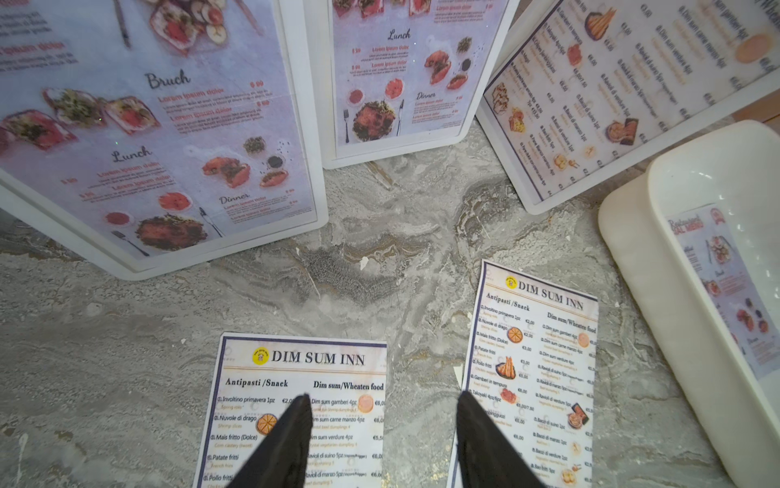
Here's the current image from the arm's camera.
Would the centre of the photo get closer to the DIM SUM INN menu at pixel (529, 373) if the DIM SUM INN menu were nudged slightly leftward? yes
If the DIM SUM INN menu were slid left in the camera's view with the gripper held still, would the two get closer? yes
